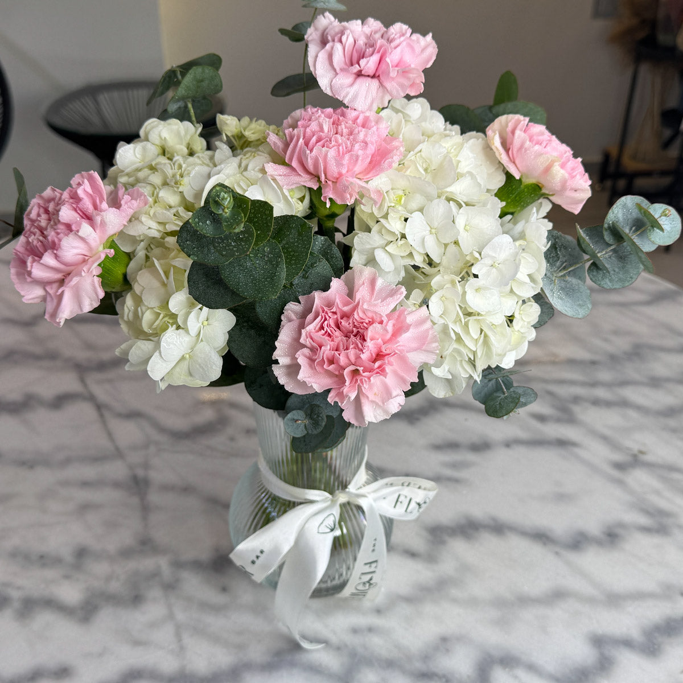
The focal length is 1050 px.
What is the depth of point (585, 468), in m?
0.818
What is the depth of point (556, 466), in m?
0.821
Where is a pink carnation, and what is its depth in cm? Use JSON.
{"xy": [355, 345], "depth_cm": 54.0}
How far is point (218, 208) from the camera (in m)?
0.501
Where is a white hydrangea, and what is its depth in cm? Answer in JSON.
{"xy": [453, 246], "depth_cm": 55.9}
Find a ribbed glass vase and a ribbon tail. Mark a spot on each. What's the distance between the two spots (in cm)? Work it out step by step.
Ribbed glass vase: at (304, 476), depth ≈ 70.0 cm
Ribbon tail: at (305, 569), depth ≈ 68.6 cm
Difference in the image plane ≈ 5.9 cm
Depth difference = 70.0 − 68.6 = 1.4 cm
Straight-line distance = √(difference in the image plane² + depth difference²) = √(5.9² + 1.4²) = 6.1 cm
